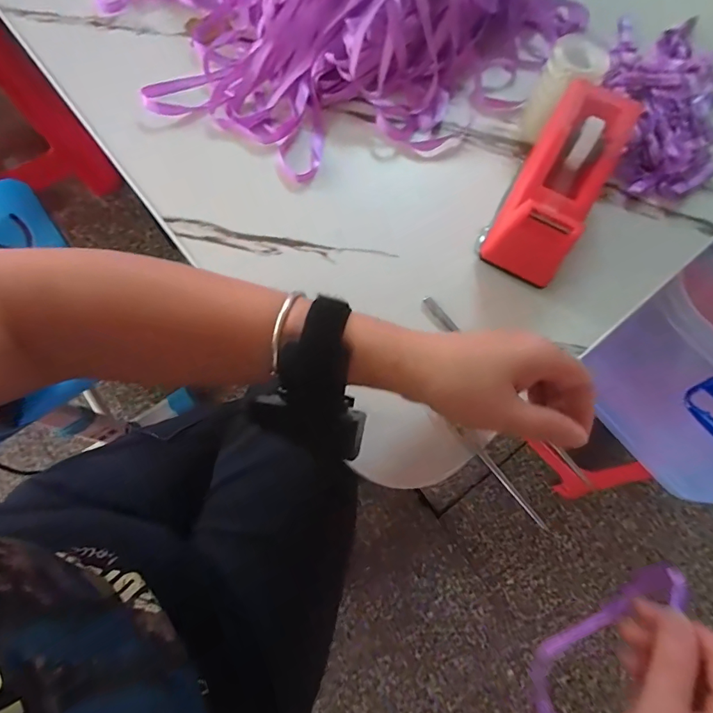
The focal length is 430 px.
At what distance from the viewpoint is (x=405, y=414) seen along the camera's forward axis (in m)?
0.31

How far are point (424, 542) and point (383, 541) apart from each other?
8.9 cm

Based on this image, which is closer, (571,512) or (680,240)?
(680,240)

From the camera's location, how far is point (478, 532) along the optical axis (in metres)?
0.96

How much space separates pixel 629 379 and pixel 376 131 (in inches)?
21.85

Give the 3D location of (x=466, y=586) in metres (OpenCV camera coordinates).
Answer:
(0.237, 0.494, 0.929)

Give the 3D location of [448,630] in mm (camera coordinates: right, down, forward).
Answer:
(193, 572, 902)

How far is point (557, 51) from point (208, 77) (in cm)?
30.5

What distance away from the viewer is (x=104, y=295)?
0.706ft

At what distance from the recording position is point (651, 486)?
39.72 inches

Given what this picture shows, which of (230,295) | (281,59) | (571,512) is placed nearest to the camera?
(230,295)

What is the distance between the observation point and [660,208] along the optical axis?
398 mm

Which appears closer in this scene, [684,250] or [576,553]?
[684,250]

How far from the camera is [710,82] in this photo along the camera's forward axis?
1.439 feet

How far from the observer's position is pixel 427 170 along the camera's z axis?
397 mm

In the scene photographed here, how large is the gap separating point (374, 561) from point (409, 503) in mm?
146

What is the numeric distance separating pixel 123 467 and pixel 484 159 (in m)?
0.46

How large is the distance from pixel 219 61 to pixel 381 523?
0.88 metres

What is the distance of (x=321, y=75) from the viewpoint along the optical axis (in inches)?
15.11

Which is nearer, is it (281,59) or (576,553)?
(281,59)

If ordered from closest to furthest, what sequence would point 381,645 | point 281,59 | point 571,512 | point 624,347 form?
point 281,59, point 624,347, point 381,645, point 571,512

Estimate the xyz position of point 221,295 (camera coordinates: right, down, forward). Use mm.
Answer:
(-71, -32, 227)

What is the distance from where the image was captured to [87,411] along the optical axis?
0.75 meters
